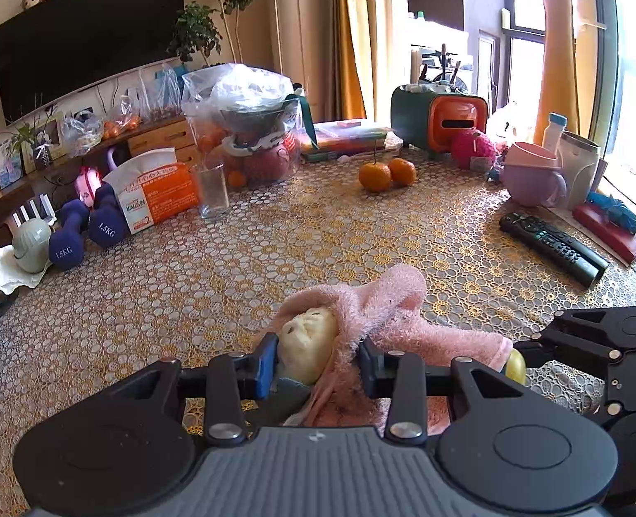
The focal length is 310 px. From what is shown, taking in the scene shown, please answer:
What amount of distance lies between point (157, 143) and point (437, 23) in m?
1.914

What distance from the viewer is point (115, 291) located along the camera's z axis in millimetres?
317

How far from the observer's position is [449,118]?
546 mm

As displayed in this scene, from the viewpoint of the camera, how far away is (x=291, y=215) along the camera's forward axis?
0.430 metres

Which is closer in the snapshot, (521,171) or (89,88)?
(521,171)

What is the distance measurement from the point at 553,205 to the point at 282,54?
1590 millimetres

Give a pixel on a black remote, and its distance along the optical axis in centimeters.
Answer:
(552, 248), 31.3 centimeters

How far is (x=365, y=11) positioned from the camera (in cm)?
120.6

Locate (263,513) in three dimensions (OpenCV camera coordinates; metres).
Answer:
(-0.009, 0.041, 0.037)

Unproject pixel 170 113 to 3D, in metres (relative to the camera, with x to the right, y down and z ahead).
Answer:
(-0.798, -0.790, 1.414)

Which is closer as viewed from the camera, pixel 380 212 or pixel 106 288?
pixel 106 288

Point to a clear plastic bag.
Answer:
(245, 127)

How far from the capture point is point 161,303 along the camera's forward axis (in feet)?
0.981

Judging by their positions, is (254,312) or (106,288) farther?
(106,288)

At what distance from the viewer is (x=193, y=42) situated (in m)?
1.231

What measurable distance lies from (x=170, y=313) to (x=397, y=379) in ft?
0.890

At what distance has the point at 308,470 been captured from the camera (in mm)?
48

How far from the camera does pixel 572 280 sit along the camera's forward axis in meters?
0.286

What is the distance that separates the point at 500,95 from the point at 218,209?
9.498 feet
